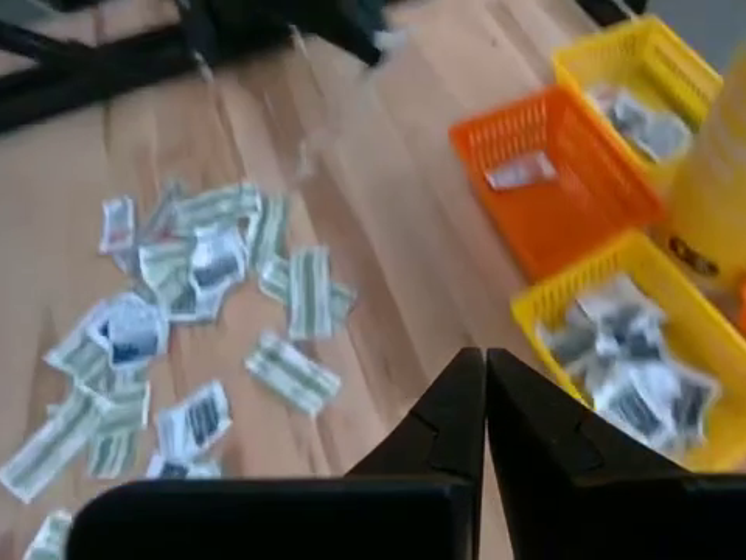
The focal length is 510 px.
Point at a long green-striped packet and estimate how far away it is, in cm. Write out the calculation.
Position in the image: (305, 383)
Opposite edges: (280, 392), (304, 356)
Span in the image = √((304 − 280)² + (392 − 356)²) = 43 px
Real span ≈ 3.2 cm
Distance = focal length × real span / span in the image = 510 × 3.2 / 43 = 38.0 cm
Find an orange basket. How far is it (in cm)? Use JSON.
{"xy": [554, 217], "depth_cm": 43.5}
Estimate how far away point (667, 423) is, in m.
0.32
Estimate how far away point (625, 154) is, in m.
0.39
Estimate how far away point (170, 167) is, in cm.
49.9
